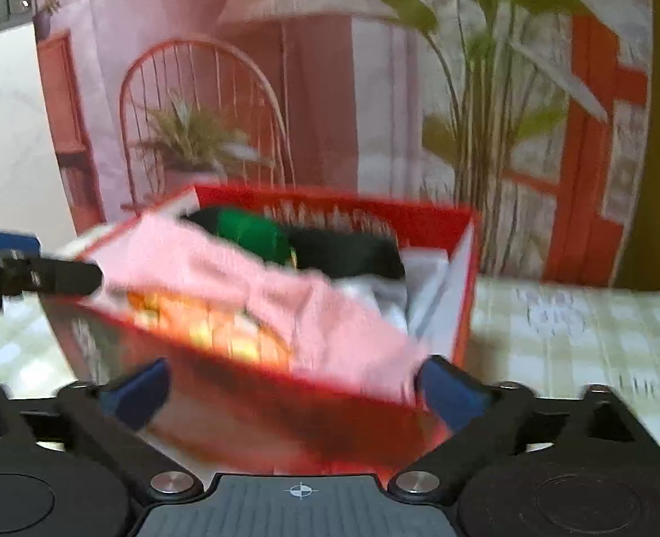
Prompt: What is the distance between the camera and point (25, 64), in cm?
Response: 83.2 cm.

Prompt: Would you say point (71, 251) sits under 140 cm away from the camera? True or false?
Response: true

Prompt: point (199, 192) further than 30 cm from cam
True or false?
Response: true

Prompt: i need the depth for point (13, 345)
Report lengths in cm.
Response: 38.6 cm from the camera.

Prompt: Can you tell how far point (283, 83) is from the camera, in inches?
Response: About 22.1 in from the camera.

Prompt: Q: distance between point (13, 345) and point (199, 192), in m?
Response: roughly 0.296 m

